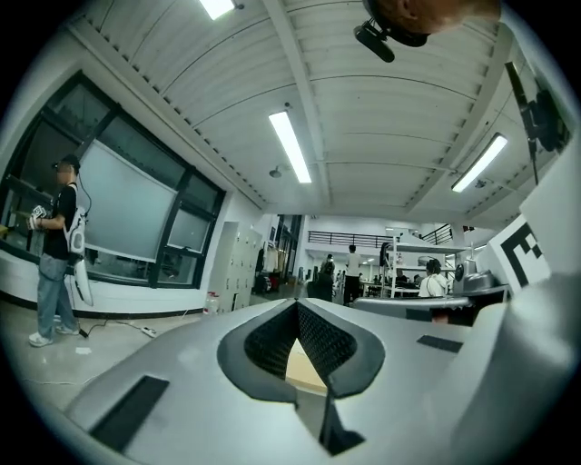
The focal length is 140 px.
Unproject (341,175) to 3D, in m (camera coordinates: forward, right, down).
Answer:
(2.306, 0.861, -0.993)

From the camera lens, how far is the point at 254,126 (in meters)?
1.586

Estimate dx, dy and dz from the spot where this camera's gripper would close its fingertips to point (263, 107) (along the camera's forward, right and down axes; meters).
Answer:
(1.190, -0.367, -1.528)

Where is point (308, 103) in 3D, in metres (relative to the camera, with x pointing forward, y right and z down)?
(1.063, 0.141, -1.246)

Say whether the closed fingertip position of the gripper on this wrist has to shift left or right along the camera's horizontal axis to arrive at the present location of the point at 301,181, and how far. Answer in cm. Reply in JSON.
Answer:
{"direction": "right", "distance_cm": 11.8}

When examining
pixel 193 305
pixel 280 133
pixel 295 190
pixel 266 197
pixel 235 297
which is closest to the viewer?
pixel 280 133

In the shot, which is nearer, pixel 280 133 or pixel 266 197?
pixel 280 133

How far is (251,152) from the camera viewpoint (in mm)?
2080

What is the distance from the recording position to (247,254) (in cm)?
275.8

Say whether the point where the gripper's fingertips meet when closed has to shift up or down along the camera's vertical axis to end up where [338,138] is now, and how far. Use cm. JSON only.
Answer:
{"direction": "up", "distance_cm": 129.1}

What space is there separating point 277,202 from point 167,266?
295.6 cm

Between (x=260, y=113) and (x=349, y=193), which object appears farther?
(x=349, y=193)

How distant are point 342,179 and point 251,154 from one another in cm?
169.7

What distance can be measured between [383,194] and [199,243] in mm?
3898

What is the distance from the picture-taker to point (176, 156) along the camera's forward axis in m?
1.766

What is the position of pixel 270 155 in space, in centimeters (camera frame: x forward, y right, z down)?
(211.8, -39.6, -125.8)

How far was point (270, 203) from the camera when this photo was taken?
387.7cm

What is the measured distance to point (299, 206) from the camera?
3550mm

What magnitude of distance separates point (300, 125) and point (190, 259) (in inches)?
116.92

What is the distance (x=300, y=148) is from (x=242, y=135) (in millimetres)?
987

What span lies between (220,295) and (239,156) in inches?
99.06

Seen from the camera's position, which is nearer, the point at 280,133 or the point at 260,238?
the point at 280,133

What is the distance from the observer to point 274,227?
4719mm

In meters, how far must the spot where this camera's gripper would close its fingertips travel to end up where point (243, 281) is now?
2.950

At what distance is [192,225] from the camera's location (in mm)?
2270

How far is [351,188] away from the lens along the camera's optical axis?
260.6 cm

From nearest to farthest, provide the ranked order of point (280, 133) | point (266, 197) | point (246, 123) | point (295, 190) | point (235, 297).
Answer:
point (280, 133)
point (246, 123)
point (235, 297)
point (295, 190)
point (266, 197)
